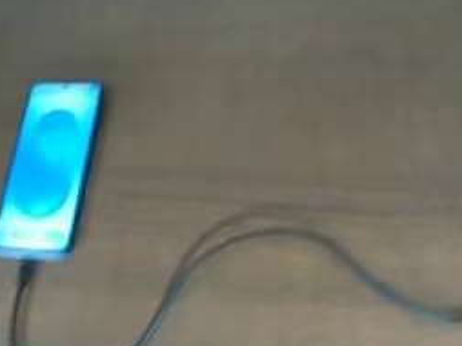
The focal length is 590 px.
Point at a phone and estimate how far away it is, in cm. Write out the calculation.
Pixel: (42, 201)
Endpoints: (28, 257), (68, 83)
Size in pixels = sqrt((68 - 28)**2 + (257 - 83)**2) = 179 px
Actual size ~ 16.2 cm
Depth = focal length * actual size / size in pixels = 590 * 16.2 / 179 = 53.4 cm
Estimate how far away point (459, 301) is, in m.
0.439
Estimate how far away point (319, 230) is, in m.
0.476
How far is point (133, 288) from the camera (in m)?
0.482
